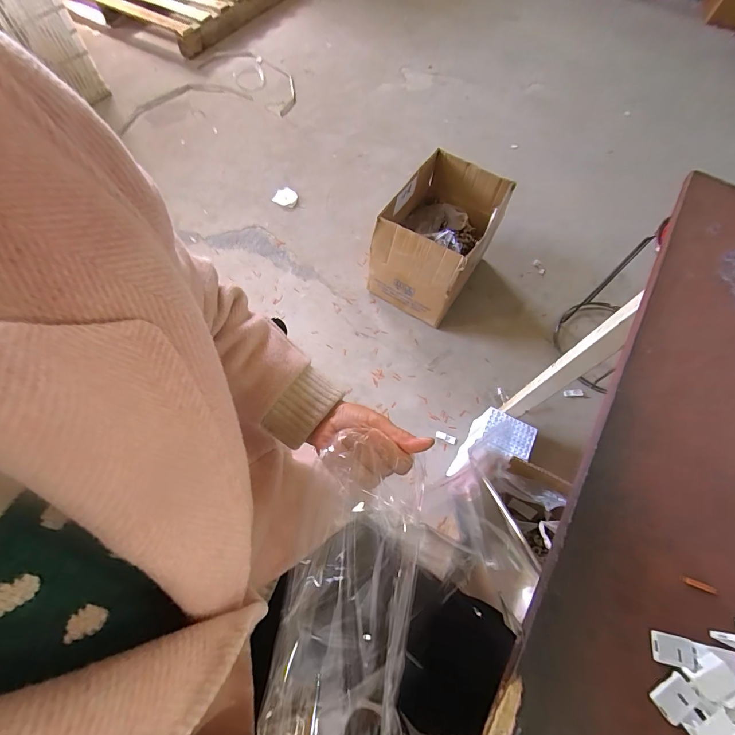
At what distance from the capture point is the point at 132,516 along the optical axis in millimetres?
146

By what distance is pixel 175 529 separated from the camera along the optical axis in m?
0.164

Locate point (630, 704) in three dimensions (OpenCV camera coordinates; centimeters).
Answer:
(18.5, 23.8, 26.3)

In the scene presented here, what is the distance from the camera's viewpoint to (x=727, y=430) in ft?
1.167

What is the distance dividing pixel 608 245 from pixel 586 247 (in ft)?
0.236

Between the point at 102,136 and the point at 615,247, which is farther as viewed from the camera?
the point at 615,247

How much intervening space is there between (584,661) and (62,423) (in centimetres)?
35.9

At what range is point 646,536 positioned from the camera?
31.3cm

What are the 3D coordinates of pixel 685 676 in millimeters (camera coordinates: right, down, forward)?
(227, 220, 266)

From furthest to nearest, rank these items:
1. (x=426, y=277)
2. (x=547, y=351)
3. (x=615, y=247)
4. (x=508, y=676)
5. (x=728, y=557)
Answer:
(x=615, y=247), (x=547, y=351), (x=426, y=277), (x=728, y=557), (x=508, y=676)

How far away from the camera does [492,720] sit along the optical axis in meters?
0.258

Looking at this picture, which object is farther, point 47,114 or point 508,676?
point 508,676

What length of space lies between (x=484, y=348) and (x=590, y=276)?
503 mm

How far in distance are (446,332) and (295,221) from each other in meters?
0.699

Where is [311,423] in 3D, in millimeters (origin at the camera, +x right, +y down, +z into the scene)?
(-56, 56, 373)

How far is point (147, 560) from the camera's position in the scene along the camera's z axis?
0.155m

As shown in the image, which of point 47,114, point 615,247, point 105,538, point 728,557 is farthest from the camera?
point 615,247

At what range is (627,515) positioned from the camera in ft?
1.045

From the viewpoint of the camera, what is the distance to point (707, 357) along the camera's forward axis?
0.391m

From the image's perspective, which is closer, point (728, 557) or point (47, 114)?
point (47, 114)

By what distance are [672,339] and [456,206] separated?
0.979 m

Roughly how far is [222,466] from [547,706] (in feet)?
0.912

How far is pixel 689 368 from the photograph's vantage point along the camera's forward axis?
38.5cm
